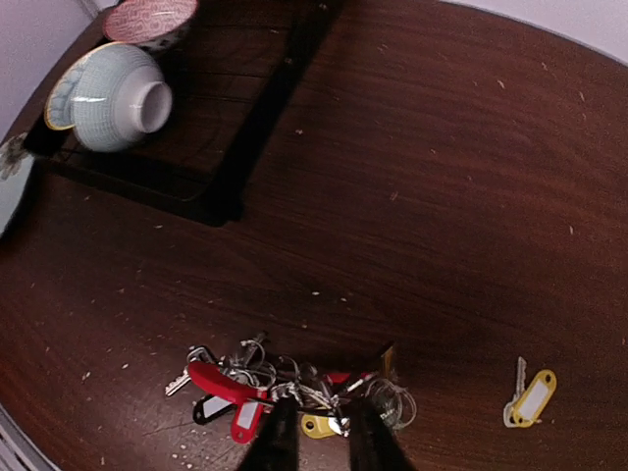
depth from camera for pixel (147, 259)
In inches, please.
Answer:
10.8
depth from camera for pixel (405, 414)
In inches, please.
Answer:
8.1
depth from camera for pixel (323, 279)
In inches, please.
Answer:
9.8
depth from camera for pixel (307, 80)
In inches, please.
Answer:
12.9
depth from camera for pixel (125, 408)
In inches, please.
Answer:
8.9
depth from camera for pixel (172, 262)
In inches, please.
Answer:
10.6
